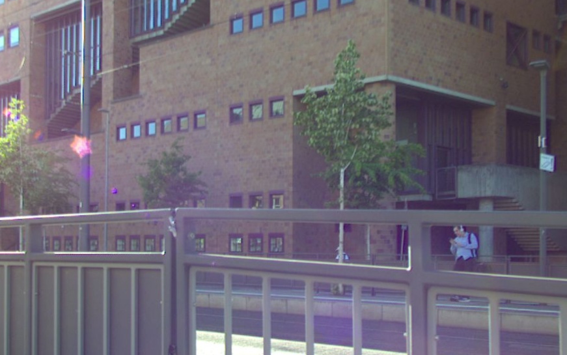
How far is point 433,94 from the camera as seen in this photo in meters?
31.8

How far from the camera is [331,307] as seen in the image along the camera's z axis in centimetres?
1256

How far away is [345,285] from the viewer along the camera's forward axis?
48.8ft

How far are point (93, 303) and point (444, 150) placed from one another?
22.7m

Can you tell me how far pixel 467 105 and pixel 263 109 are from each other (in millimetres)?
10203

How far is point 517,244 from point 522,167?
38.7 ft

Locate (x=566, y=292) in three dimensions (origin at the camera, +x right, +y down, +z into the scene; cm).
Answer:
(537, 218, 1344)

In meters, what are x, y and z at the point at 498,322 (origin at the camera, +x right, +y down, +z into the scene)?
(3.40, 2.28, 10.98)

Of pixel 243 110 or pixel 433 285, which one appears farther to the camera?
pixel 243 110

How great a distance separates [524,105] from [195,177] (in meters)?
18.1

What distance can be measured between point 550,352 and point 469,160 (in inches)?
1068

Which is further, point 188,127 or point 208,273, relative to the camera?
point 188,127

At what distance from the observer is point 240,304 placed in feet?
44.7

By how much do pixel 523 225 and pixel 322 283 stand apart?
20.8m

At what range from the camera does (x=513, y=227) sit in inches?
1347

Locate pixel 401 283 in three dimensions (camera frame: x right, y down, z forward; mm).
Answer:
(2593, 2309, 15026)

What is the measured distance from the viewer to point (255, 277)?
17007mm

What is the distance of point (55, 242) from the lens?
2.10m

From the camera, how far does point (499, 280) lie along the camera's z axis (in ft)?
46.0

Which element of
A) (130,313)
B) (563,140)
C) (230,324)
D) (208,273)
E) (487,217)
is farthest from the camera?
(563,140)

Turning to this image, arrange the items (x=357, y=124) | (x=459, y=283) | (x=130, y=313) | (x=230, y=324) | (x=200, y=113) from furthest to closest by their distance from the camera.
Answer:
(x=200, y=113) → (x=357, y=124) → (x=459, y=283) → (x=130, y=313) → (x=230, y=324)

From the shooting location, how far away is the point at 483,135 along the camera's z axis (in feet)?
116

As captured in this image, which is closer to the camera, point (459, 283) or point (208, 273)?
point (459, 283)
